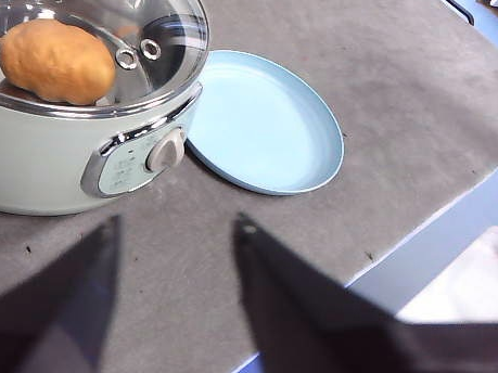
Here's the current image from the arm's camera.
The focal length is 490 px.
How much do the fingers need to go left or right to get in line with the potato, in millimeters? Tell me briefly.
Roughly 95 mm to the left.
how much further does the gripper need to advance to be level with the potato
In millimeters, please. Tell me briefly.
About 252 mm, forward only.
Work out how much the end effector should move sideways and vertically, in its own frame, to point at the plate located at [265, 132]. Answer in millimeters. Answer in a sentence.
It's 95 mm to the right and 119 mm down.
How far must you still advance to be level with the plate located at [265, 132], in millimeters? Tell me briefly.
390 mm from the fingertips.
